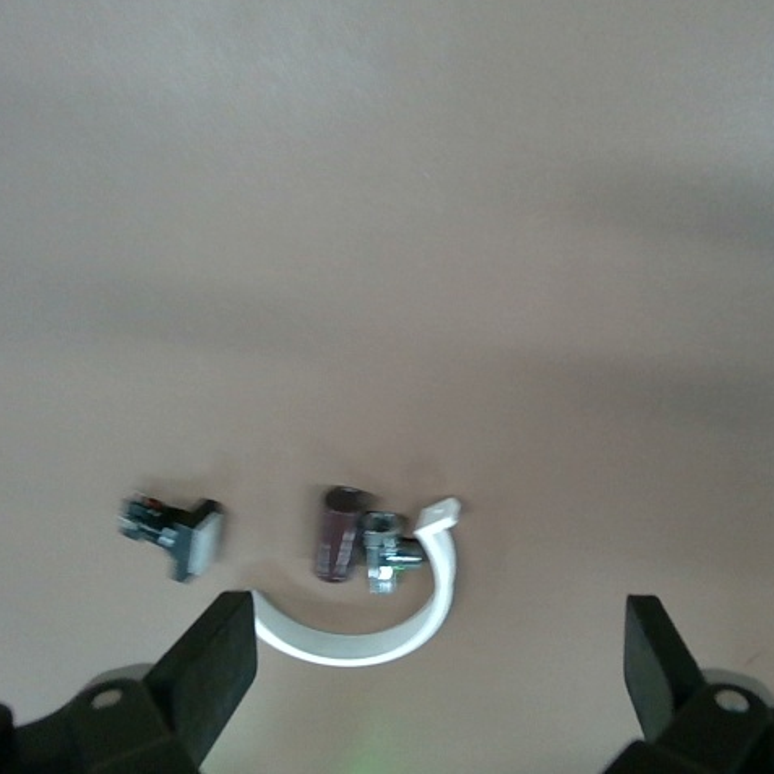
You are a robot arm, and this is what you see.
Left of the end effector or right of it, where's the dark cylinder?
Left.
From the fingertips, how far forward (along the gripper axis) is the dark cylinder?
24.4 cm.
